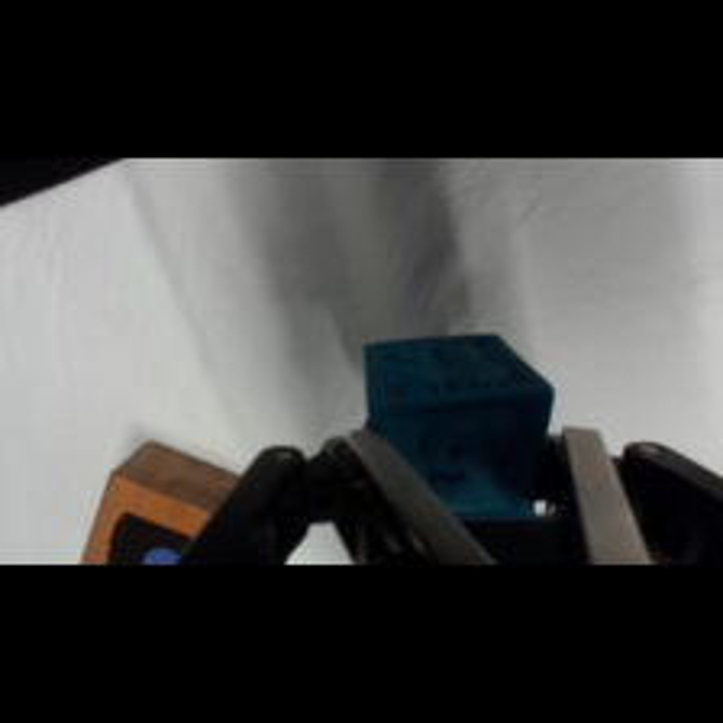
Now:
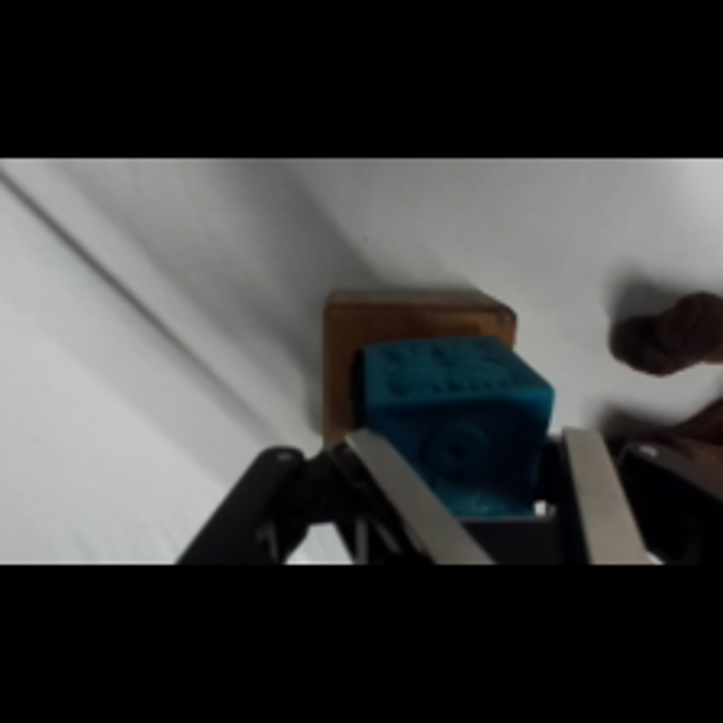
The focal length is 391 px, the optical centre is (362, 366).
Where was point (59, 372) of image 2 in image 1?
out of view
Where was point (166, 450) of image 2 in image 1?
out of view
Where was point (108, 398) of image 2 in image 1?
out of view
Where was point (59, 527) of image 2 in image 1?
out of view
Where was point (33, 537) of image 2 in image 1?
out of view
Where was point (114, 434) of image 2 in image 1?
out of view
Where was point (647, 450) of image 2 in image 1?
on the gripper
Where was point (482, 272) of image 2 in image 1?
hidden
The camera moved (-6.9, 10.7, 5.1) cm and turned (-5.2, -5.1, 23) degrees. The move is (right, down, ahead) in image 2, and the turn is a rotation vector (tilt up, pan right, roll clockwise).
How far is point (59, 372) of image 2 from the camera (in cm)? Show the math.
Same point in image 1: out of view, so can't triangulate
Depth by eye ≈ 21.3 cm
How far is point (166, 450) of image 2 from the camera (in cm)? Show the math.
Same point in image 1: out of view, so can't triangulate
Depth by eye ≈ 23.1 cm
